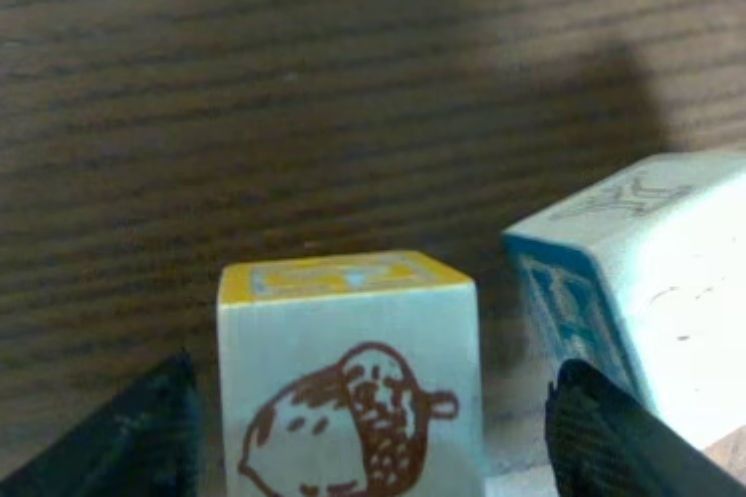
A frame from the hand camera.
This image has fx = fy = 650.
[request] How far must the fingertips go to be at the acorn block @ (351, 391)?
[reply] 24mm
